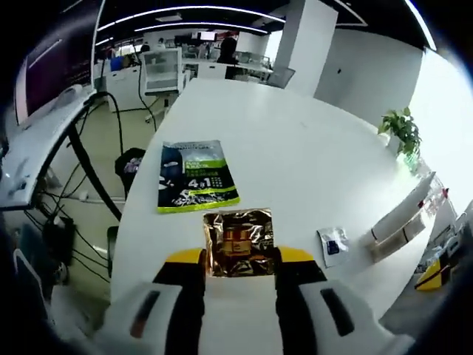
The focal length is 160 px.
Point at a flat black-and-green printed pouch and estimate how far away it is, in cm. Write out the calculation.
Position in the image: (194, 176)
Opposite edges: (158, 177), (231, 175)
Size in pixels = √((231 - 158)² + (177 - 175)²) = 73 px
Actual size ≈ 12.0 cm
Depth = focal length · actual size / size in pixels = 160 · 12.0 / 73 = 26.3 cm
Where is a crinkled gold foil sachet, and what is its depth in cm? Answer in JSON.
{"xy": [238, 241], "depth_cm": 11.3}
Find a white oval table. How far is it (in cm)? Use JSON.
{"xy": [310, 159], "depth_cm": 34.4}
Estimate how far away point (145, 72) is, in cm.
121.6
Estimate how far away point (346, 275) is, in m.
0.160
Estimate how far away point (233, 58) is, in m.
1.884
